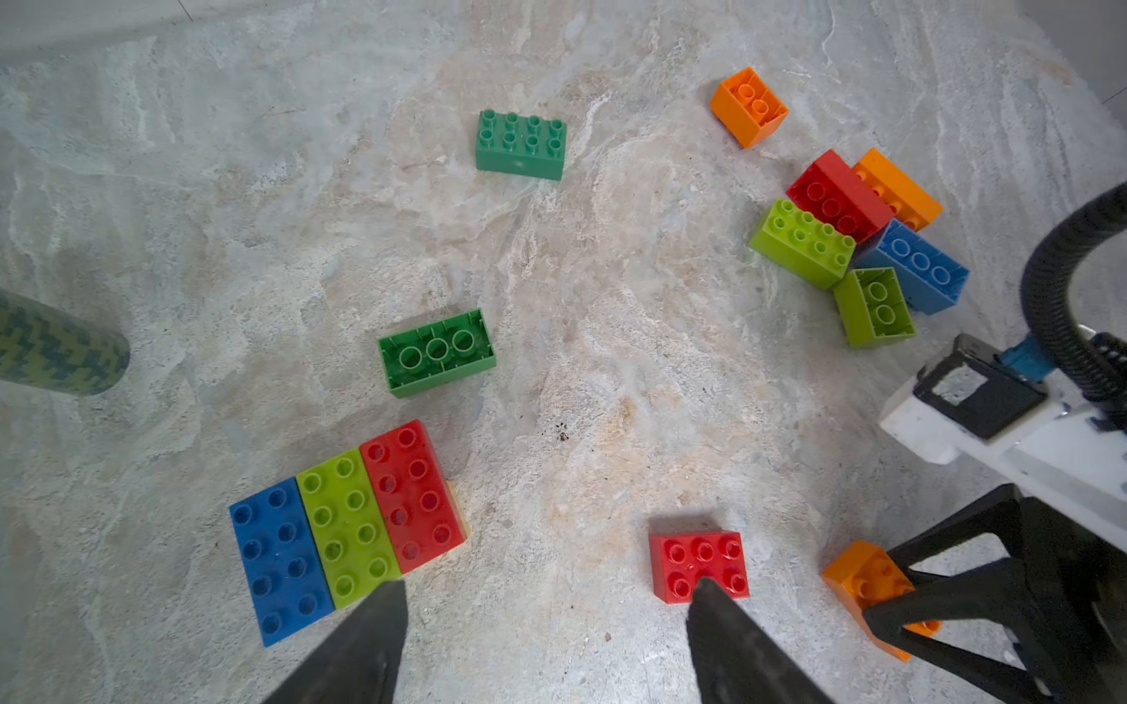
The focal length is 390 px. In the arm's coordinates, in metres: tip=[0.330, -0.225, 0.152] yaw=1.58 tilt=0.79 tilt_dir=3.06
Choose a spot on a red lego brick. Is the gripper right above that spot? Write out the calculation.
Red lego brick: pixel (420, 514)
Going straight down, the gripper lands at: (525, 540)
Offset right in the image ≈ -0.052 m
Offset up in the image ≈ 0.014 m
Image right, in the arm's axes = (cos(yaw), sin(yaw)) = (cos(1.58), sin(1.58)) = (-0.009, 1.000)
Image up, in the arm's axes = (-sin(yaw), cos(yaw)) = (-1.000, -0.009)
Move = offset right × image right + offset up × image up = -0.052 × (-0.009, 1.000) + 0.014 × (-1.000, -0.009) = (-0.014, -0.052) m
New position = tip + move = (0.330, -0.225) + (-0.014, -0.052) = (0.316, -0.277) m
Distance to move = √((-0.014)² + (-0.052)²) = 0.054 m
Lined up (within 0.02 m)? 0.054 ≥ 0.02, so no
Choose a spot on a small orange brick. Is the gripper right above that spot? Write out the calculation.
Small orange brick: pixel (866, 580)
Going straight down, the gripper lands at: (525, 540)
Offset right in the image ≈ 0.190 m
Offset up in the image ≈ -0.019 m
Image right, in the arm's axes = (cos(yaw), sin(yaw)) = (cos(1.58), sin(1.58)) = (-0.009, 1.000)
Image up, in the arm's axes = (-sin(yaw), cos(yaw)) = (-1.000, -0.009)
Move = offset right × image right + offset up × image up = 0.190 × (-0.009, 1.000) + (-0.019) × (-1.000, -0.009) = (0.017, 0.190) m
New position = tip + move = (0.330, -0.225) + (0.017, 0.190) = (0.347, -0.035) m
Distance to move = √(0.017² + 0.190²) = 0.191 m
Lined up (within 0.02 m)? 0.191 ≥ 0.02, so no
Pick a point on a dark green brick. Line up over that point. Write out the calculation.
Dark green brick: pixel (432, 355)
Going straight down, the gripper lands at: (525, 540)
Offset right in the image ≈ -0.058 m
Offset up in the image ≈ 0.098 m
Image right, in the arm's axes = (cos(yaw), sin(yaw)) = (cos(1.58), sin(1.58)) = (-0.009, 1.000)
Image up, in the arm's axes = (-sin(yaw), cos(yaw)) = (-1.000, -0.009)
Move = offset right × image right + offset up × image up = -0.058 × (-0.009, 1.000) + 0.098 × (-1.000, -0.009) = (-0.097, -0.059) m
New position = tip + move = (0.330, -0.225) + (-0.097, -0.059) = (0.233, -0.284) m
Distance to move = √((-0.097)² + (-0.059)²) = 0.114 m
Lined up before moving (within 0.02 m)? 0.114 ≥ 0.02, so no
